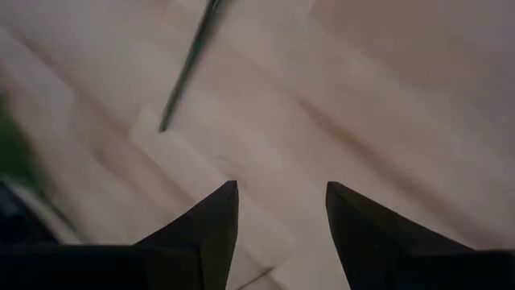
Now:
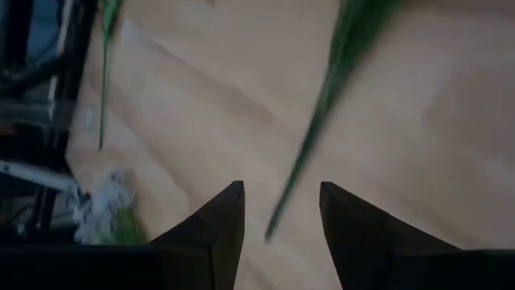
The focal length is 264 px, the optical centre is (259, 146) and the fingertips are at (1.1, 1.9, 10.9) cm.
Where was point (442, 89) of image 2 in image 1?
out of view
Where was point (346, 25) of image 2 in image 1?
out of view
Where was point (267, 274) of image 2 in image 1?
[163, 164]
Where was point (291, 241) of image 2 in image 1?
[189, 136]
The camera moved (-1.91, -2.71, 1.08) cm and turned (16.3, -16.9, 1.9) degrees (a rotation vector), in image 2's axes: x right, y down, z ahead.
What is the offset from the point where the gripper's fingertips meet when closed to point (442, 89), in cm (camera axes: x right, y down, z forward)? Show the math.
Match in image 1: out of view, so can't triangulate
Estimated depth ≈ 16.4 cm
Right of the camera ≈ 11.6 cm
Down from the camera ≈ -3.6 cm
Offset = (right, down, depth) - fingertips = (11.6, -3.6, 16.4) - (1.1, 1.9, 10.9) = (10.5, -5.5, 5.5) cm
Is that point where the fingertips would close? no
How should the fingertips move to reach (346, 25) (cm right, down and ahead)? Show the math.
Match in image 1: out of view, so can't triangulate
Estimated depth ≈ 18.7 cm
Right of the camera = (x - centre x) · depth / focal length = (346 - 259) · 18.7 / 264 = 6.2 cm
Down from the camera = (y - centre y) · depth / focal length = (25 - 146) · 18.7 / 264 = -8.6 cm
Offset = (right, down, depth) - fingertips = (6.2, -8.6, 18.7) - (1.1, 1.9, 10.9) = (5.1, -10.5, 7.8) cm
Is that point where the fingertips would close? no
